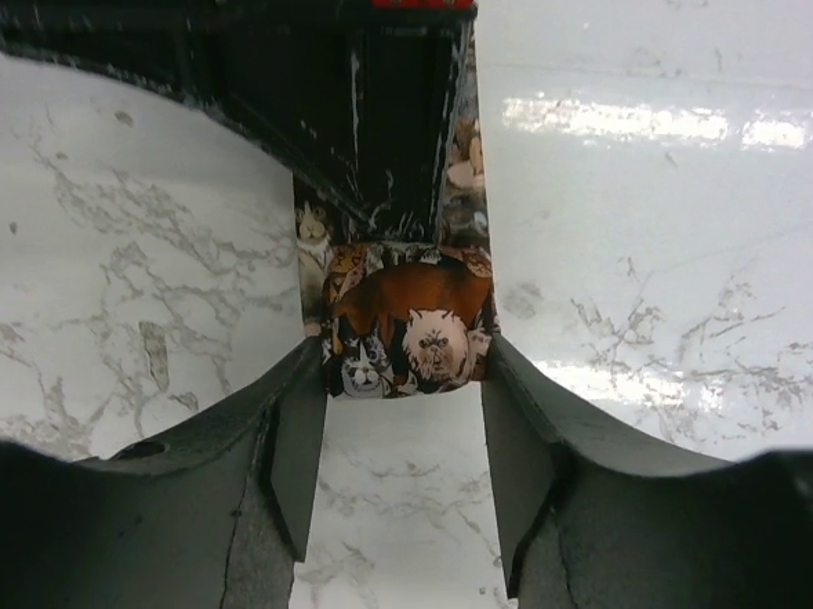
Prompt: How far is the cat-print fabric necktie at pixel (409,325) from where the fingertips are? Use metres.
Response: About 0.011 m.

